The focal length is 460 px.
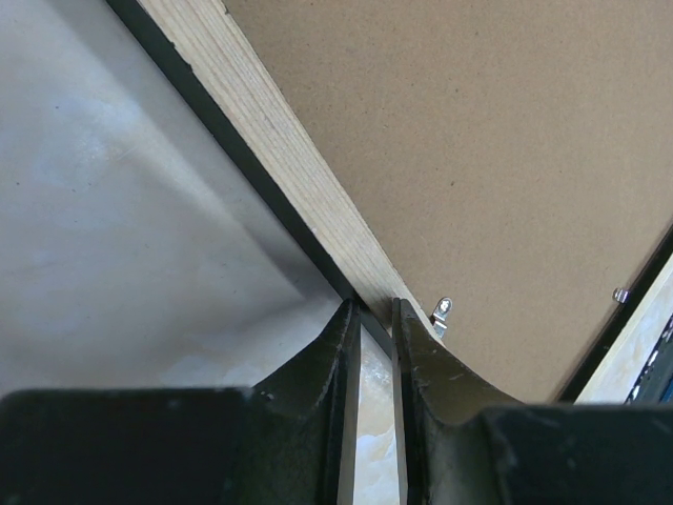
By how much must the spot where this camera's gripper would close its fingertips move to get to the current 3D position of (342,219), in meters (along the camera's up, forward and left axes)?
(0.029, -0.017, 0.011)

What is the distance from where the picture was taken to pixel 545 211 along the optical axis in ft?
0.662

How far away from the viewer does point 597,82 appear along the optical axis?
0.658 feet

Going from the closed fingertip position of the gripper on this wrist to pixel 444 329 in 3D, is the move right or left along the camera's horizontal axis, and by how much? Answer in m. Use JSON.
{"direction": "right", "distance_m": 0.031}

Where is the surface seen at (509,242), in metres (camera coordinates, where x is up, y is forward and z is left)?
(0.004, 0.193, -0.076)

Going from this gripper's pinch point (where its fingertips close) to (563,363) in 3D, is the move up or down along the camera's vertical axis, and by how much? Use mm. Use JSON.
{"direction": "down", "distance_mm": 43}

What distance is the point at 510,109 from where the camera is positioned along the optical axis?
174 mm

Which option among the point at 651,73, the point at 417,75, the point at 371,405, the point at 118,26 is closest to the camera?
the point at 118,26

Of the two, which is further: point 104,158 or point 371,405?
point 371,405

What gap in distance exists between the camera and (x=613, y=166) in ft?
0.737

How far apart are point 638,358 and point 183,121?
0.368 meters

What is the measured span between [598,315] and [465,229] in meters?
0.138

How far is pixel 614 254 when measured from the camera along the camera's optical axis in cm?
24.8

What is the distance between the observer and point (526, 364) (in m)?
0.224

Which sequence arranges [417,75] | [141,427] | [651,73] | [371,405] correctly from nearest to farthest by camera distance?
[141,427] < [417,75] < [371,405] < [651,73]

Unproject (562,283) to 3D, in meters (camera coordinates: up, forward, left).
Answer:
(-0.016, 0.224, -0.116)

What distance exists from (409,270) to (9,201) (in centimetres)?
11.8

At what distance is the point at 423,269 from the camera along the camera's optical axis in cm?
17.0

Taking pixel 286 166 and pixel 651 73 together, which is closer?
pixel 286 166

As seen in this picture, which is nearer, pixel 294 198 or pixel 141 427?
pixel 141 427

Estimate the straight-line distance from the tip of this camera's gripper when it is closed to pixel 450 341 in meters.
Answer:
0.056

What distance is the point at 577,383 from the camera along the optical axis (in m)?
0.254

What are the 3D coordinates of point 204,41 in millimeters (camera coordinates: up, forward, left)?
(46, 102, 29)

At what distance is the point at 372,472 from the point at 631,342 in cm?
24.0

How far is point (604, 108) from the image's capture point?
0.207 metres

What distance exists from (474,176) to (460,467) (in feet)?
0.468

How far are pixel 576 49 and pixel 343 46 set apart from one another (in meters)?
0.118
